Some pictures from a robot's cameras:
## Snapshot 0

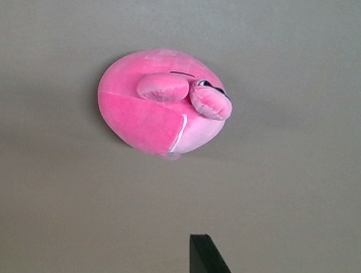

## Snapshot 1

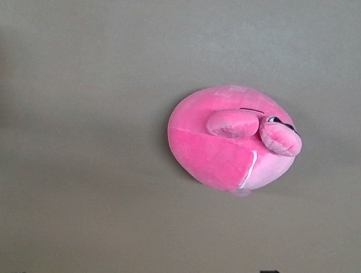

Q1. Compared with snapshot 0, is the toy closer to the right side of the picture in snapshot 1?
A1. yes

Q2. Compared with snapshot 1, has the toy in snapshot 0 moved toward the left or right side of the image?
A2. left

